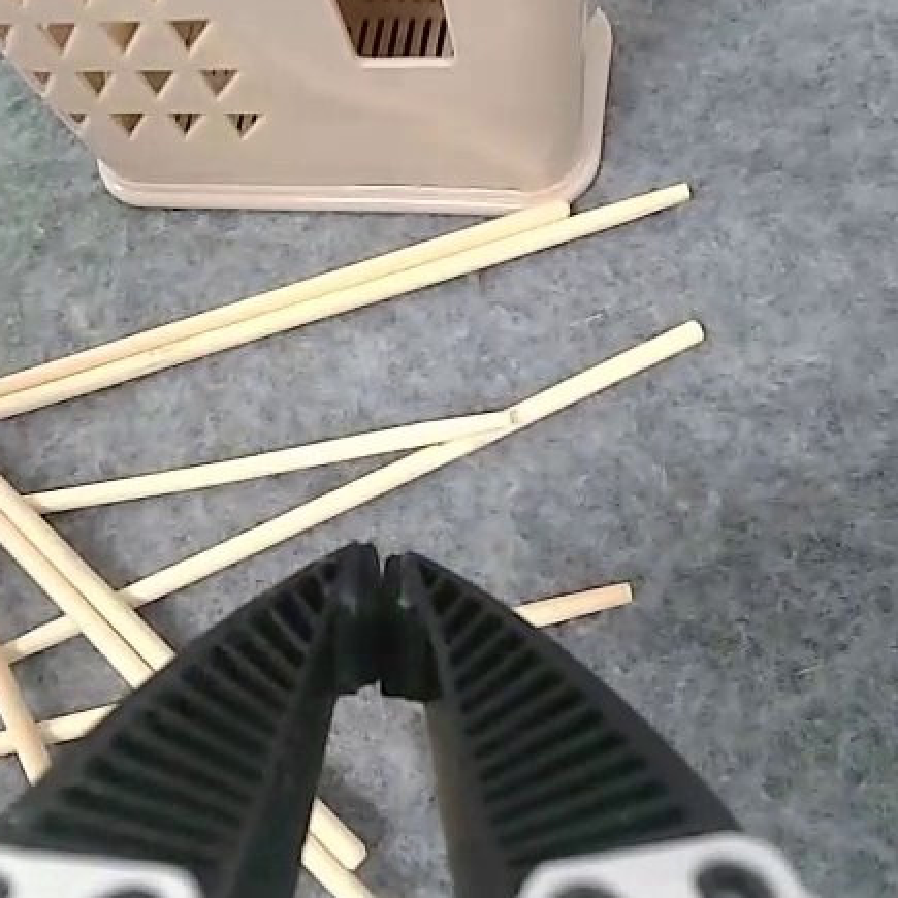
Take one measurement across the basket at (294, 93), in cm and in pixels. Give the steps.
True size: about 14.7 cm
Edges: (19, 71), (607, 71)
Size in pixels = 607 - 19 = 588 px
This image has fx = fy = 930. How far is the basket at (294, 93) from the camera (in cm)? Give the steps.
Depth = focal length * true size / size in pixels = 930 * 14.7 / 588 = 23.2 cm
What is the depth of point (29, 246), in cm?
27.0
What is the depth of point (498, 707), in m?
0.099
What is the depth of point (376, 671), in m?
0.122
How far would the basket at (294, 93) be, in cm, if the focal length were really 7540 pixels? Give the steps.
Depth = focal length * true size / size in pixels = 7540 * 14.7 / 588 = 188.5 cm
